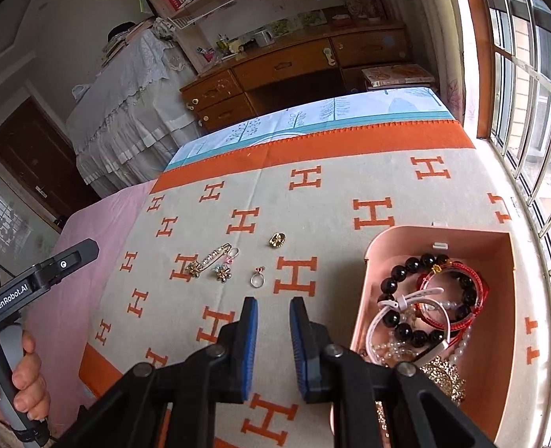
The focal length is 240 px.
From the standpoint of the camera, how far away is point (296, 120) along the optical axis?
1.518 ft

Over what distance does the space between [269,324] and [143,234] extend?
35.0 centimetres

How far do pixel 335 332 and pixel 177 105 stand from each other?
4.852ft

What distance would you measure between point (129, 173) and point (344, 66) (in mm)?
1649

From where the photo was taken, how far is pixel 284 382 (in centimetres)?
18.5

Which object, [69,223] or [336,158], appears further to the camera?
[69,223]

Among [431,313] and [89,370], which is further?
[89,370]

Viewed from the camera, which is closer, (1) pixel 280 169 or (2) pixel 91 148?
(1) pixel 280 169

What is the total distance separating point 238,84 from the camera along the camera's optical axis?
107.5 cm

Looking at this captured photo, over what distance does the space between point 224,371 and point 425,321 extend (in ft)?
0.538

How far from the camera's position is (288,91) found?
115.4cm

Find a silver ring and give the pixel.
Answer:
(257,279)

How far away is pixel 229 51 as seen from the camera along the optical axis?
1237 millimetres

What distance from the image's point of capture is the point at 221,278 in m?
0.289

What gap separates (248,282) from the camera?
270 mm

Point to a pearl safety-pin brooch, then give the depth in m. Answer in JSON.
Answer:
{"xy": [215, 256], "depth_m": 0.316}

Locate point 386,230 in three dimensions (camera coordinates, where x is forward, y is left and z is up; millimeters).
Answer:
(182, -91, -4)

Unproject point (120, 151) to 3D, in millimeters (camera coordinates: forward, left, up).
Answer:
(1427, 1114, 546)

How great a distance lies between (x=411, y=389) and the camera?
50 mm

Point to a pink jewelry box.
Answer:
[504,324]
